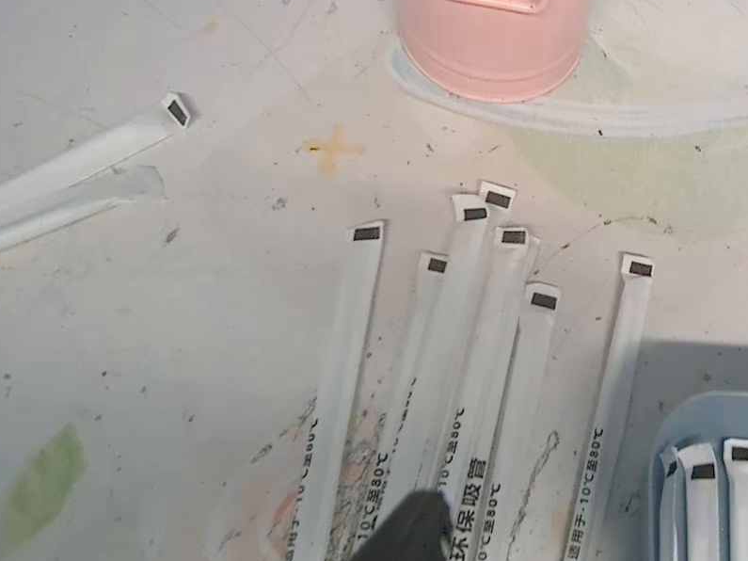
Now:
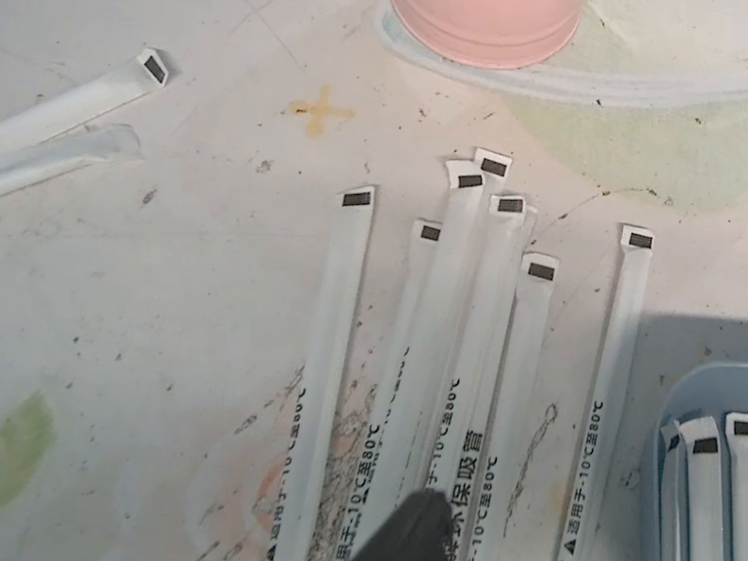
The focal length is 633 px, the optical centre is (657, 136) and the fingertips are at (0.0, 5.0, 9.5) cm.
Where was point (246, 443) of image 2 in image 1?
[262, 472]
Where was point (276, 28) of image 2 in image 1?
[291, 69]
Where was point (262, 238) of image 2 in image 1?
[277, 273]
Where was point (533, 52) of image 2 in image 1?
[536, 85]
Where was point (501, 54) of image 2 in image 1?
[505, 88]
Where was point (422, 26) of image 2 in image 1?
[430, 64]
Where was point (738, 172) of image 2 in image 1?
[737, 199]
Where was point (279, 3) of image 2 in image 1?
[294, 44]
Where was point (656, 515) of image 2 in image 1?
[654, 539]
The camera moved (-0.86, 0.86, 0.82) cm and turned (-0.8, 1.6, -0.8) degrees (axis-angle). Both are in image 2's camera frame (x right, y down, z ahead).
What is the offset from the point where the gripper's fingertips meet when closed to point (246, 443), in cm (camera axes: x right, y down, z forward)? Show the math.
Same point in image 1: (262, 472)
Lens distortion: small, but non-square pixels can throw off triangulation
Estimated depth ≈ 19.7 cm
Right of the camera ≈ -12.8 cm
Down from the camera ≈ 8.9 cm
Offset = (right, down, depth) - fingertips = (-12.8, 8.9, 19.7) - (0.0, 5.0, 9.5) = (-12.8, 3.9, 10.2) cm
Is that point where the fingertips would close? no
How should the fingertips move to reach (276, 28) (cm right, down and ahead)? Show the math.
Same point in image 1: (291, 69)
Lens distortion: small, but non-square pixels can throw off triangulation
Estimated depth ≈ 27.0 cm
Right of the camera ≈ -16.3 cm
Down from the camera ≈ -4.4 cm
Offset = (right, down, depth) - fingertips = (-16.3, -4.4, 27.0) - (0.0, 5.0, 9.5) = (-16.3, -9.4, 17.5) cm
Is that point where the fingertips would close? no
